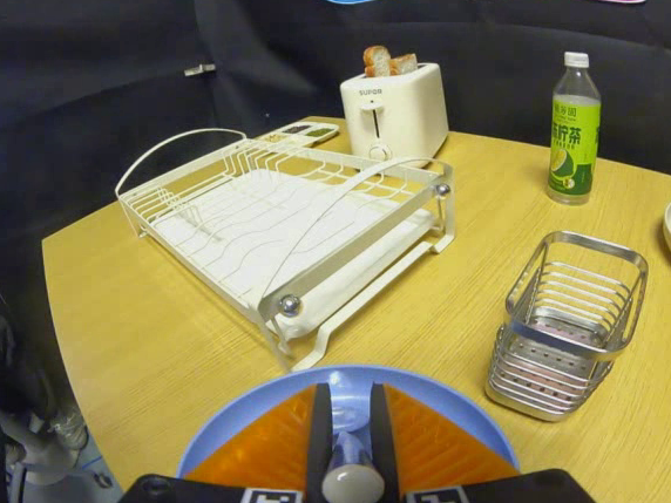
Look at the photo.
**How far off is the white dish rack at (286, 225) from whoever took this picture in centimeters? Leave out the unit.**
46.2

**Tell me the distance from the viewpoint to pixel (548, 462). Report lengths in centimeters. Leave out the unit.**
17.0

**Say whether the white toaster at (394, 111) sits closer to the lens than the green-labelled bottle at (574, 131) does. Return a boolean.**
false

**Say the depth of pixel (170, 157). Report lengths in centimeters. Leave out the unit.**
103.1

